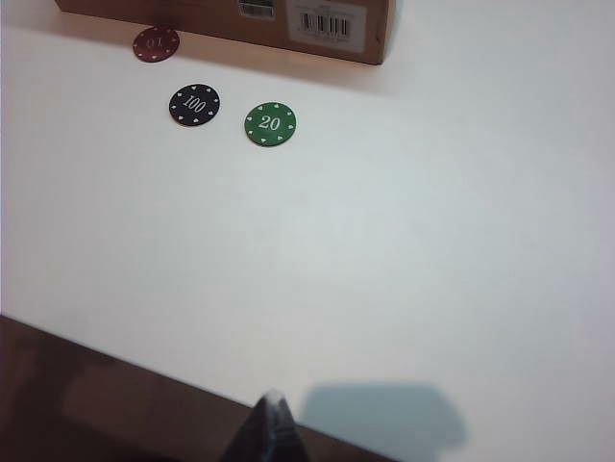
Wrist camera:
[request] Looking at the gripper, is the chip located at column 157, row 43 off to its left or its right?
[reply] Left, no doubt.
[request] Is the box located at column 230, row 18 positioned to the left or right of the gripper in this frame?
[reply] Left for the box located at column 230, row 18.
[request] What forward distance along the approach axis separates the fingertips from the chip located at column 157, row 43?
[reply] Approximately 0.329 m.
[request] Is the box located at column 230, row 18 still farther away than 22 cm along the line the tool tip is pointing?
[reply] Yes.
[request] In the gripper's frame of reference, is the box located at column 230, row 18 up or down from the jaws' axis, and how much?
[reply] It's 0.042 m up in the gripper's frame.
